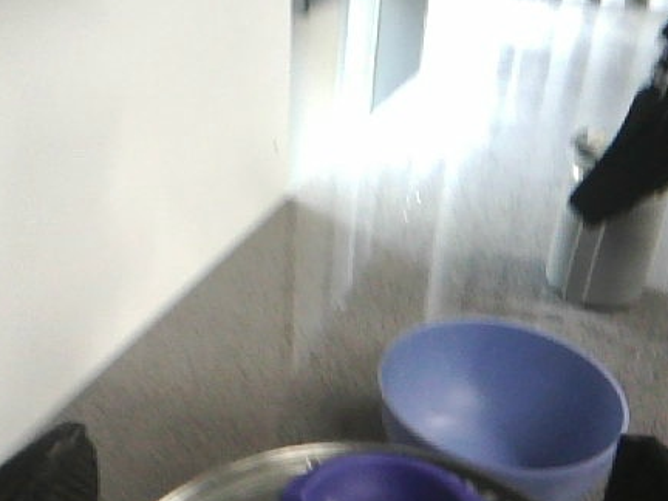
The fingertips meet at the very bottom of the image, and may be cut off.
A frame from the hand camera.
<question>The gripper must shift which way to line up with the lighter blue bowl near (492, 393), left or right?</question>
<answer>right</answer>
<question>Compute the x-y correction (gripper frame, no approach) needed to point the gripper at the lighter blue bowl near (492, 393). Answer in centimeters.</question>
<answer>right 9.9; down 19.7</answer>
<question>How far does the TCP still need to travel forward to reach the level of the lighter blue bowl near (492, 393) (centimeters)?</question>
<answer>36.7</answer>
